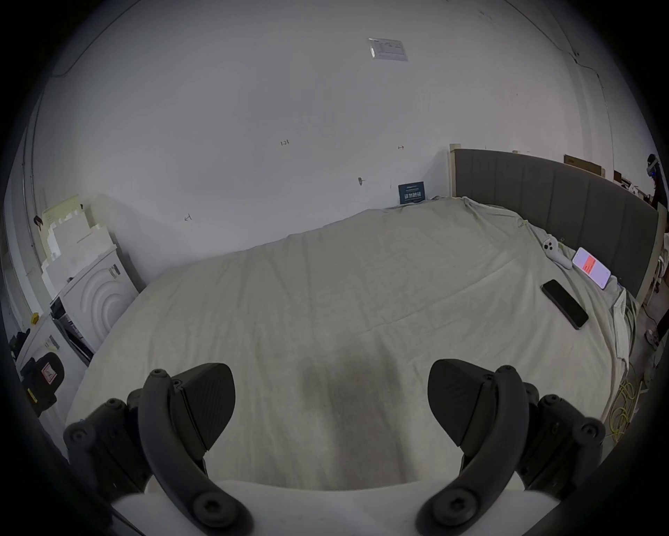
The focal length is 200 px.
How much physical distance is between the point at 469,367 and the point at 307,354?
33.0cm

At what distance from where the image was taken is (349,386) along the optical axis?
286mm

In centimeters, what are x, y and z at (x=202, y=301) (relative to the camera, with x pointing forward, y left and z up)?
(58.3, 45.9, -11.3)

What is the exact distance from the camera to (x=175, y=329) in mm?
468

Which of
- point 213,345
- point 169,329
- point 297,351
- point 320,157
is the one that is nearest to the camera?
point 297,351

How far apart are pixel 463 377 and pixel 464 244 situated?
24.22 inches

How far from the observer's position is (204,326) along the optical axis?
0.467 m

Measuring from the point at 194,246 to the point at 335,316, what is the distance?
0.999 m

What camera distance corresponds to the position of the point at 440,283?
1.434 ft

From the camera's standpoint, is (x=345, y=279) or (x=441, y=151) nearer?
(x=345, y=279)

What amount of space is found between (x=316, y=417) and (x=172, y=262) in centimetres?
124.3

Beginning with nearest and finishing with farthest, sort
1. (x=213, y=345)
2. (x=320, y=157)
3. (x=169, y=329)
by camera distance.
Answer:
(x=213, y=345)
(x=169, y=329)
(x=320, y=157)

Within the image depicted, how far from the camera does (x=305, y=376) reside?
31.5 centimetres

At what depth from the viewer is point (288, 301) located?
1.654ft

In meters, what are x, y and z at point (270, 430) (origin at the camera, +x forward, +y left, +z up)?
(0.232, 0.101, -0.254)

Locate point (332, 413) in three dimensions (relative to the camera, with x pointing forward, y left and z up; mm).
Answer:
(250, 3, -220)

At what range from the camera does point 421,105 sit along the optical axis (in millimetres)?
804

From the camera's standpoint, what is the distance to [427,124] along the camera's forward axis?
86.4 centimetres

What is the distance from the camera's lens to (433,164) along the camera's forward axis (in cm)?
98.9

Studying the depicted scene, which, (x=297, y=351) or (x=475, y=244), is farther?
(x=475, y=244)

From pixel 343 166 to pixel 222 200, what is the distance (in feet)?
2.135

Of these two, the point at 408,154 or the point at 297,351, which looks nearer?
the point at 297,351

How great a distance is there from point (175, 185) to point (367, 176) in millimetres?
1046
